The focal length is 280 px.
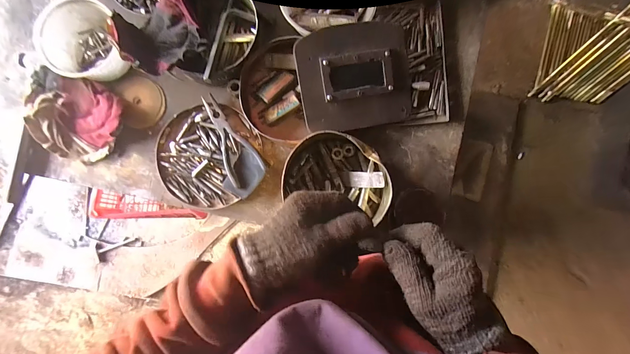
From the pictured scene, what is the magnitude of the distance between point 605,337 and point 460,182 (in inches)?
37.71

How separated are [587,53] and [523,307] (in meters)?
1.073

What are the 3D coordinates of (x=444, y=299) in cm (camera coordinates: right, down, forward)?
(12.3, 11.7, 26.4)

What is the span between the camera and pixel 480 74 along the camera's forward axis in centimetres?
124.4

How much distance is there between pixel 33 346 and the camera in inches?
45.85

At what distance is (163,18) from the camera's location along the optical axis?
49.1cm

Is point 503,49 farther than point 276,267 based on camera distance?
Yes

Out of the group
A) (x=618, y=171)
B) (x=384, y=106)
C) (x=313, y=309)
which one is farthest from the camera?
(x=618, y=171)

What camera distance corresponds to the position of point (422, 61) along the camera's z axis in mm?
530

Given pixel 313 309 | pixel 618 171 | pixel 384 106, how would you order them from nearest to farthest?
pixel 313 309, pixel 384 106, pixel 618 171

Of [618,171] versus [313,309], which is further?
[618,171]

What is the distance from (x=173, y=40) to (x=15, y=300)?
140.8cm

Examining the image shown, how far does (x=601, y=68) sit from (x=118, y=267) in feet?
6.846

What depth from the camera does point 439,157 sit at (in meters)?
0.552

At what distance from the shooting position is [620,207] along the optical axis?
115.4cm

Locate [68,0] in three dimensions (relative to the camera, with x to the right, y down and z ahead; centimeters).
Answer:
(-42.0, -30.0, 47.3)

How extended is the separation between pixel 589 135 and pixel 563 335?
2.869 ft

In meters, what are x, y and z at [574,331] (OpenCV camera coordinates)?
(1.129, 0.672, 1.209)

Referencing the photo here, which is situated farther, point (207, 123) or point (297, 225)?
point (207, 123)

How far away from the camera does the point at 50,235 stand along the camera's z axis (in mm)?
1143

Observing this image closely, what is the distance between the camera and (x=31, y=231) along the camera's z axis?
1146 mm

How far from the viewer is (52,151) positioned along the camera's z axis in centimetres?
52.6

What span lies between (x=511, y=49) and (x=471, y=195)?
635 mm
